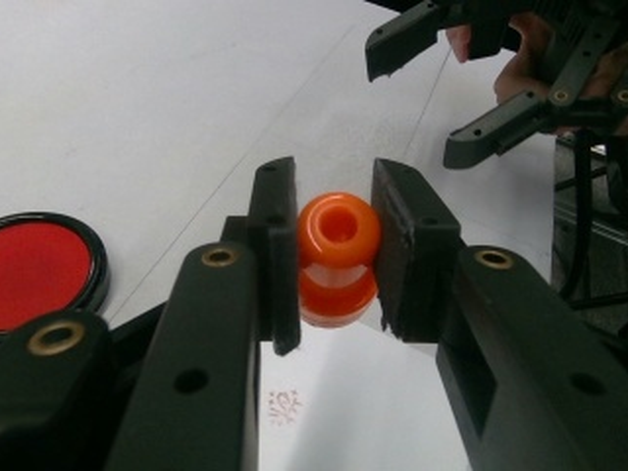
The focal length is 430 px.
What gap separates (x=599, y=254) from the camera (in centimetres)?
125.6

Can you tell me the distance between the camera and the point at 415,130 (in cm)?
31.9

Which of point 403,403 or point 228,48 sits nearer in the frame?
point 403,403

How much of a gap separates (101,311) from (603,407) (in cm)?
19.3

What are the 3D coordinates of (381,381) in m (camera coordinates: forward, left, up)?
(0.197, -0.031, -0.067)

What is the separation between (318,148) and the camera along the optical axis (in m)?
0.287

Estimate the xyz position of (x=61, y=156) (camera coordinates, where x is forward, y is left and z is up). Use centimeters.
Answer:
(24.1, 14.6, 4.6)

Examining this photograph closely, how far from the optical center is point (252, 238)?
8.4 centimetres

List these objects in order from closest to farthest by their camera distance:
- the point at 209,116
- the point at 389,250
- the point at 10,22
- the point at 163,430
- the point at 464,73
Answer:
the point at 163,430, the point at 389,250, the point at 209,116, the point at 10,22, the point at 464,73

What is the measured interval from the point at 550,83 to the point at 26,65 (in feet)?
1.088

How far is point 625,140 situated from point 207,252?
96.3cm

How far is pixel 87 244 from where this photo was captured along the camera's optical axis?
19.6 centimetres

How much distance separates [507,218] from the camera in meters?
0.280

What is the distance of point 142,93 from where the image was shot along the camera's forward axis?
0.288 m

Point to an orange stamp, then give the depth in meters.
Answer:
(336, 258), 0.099 meters

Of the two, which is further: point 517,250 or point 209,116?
point 209,116

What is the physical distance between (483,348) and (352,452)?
13.0 centimetres

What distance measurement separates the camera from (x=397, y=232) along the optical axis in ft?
0.295
